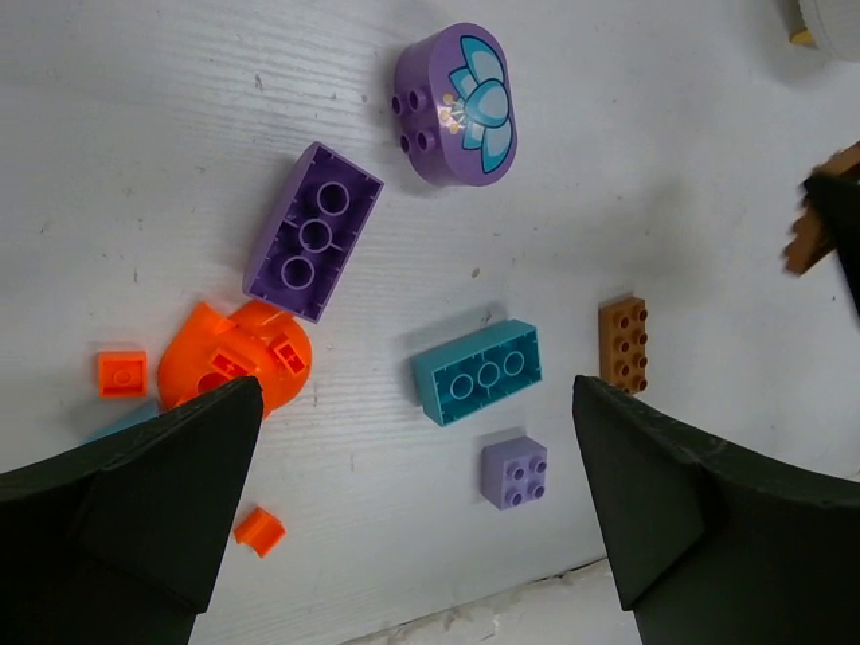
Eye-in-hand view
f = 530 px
(1) in the picture, is the purple brick at (305, 242) down or up relative to the small teal brick at (464, 375)?
Solution: up
(2) Hey, can you tell whether the purple brick at (305, 242) is left or right of the gripper in this picture?
Solution: left
(3) In the photo, is the small teal brick at (464, 375) further right or further left than the purple brick at (305, 242)?
Solution: right
